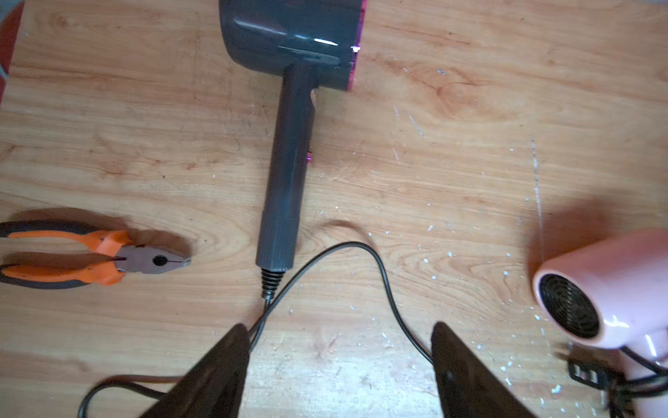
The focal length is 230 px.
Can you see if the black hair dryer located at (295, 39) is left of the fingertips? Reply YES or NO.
YES
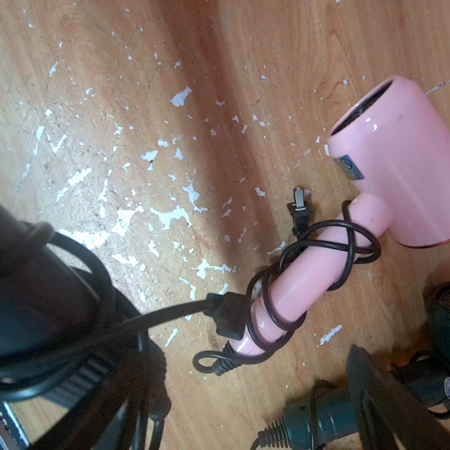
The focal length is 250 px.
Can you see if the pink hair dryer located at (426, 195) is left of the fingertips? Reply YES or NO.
NO
